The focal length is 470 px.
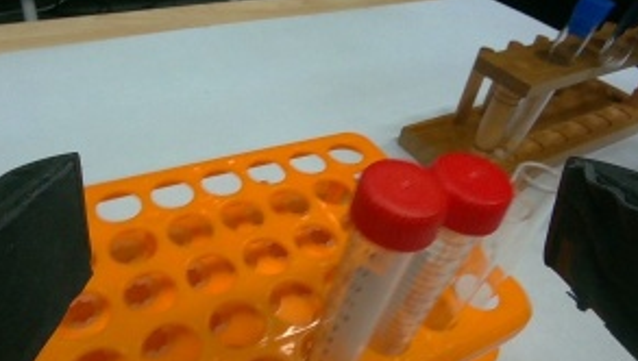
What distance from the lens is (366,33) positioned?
48.4 cm

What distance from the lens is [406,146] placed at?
0.34 metres

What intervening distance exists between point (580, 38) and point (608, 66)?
40mm

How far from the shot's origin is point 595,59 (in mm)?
296

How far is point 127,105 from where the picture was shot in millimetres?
319

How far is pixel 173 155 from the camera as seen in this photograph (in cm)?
28.9

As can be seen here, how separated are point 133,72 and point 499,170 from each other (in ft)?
1.00

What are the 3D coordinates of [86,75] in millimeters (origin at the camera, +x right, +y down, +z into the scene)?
(-176, -79, 337)

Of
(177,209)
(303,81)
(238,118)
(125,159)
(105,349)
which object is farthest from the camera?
(303,81)

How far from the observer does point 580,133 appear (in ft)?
1.23

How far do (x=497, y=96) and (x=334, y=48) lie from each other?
0.661ft

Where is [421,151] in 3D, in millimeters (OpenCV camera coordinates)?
(68, -20, 326)

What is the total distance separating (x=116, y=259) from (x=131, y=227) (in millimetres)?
14

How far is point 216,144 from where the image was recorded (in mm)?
304

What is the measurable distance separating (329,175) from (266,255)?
0.184ft

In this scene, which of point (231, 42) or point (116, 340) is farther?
point (231, 42)

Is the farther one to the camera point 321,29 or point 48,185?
point 321,29

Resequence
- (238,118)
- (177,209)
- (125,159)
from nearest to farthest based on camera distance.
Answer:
1. (177,209)
2. (125,159)
3. (238,118)

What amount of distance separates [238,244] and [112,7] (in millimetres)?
1986

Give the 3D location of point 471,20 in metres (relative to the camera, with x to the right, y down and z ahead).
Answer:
(0.177, -0.188, 0.563)

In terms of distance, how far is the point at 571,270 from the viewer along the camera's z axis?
86 mm

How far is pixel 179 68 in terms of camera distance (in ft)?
1.21

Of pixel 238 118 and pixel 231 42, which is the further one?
pixel 231 42
